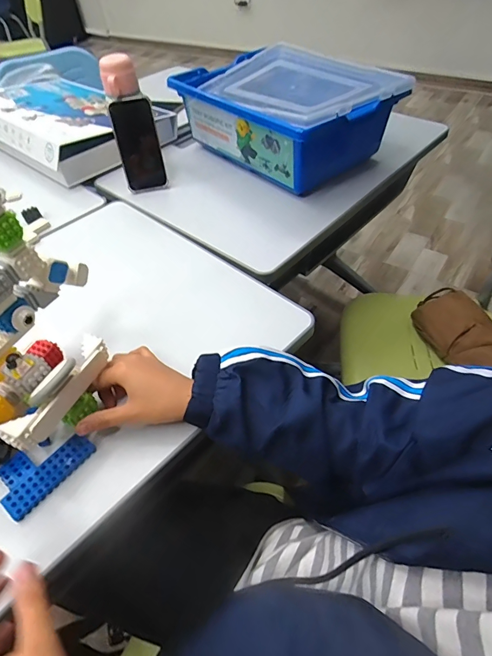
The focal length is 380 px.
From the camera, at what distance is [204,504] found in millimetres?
591

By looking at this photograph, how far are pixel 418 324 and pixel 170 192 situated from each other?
0.583 metres

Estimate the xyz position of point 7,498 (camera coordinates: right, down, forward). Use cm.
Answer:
(-23.9, 17.1, 38.6)

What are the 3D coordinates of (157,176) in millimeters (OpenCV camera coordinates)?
(-176, -303, 767)

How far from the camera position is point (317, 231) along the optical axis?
2.495 feet

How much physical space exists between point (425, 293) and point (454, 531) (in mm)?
1236

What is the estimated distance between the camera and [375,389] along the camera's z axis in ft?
1.496

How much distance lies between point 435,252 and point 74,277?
1.415m

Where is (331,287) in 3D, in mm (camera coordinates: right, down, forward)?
(309, -147, 1395)

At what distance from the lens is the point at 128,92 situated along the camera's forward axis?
0.697m

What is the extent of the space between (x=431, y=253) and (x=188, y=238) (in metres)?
1.201

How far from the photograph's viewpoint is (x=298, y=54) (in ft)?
2.637

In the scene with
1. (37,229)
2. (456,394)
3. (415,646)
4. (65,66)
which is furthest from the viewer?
(65,66)

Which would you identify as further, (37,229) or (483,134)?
(483,134)

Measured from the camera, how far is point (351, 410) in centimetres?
43.5

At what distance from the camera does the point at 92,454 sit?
1.393 ft

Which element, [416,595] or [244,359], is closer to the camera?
[416,595]

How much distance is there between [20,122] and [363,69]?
0.730 meters

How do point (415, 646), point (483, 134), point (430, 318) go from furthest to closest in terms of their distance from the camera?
point (483, 134) > point (430, 318) > point (415, 646)

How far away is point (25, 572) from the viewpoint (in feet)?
0.954

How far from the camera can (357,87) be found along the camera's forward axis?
28.02 inches

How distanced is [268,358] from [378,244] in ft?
4.876
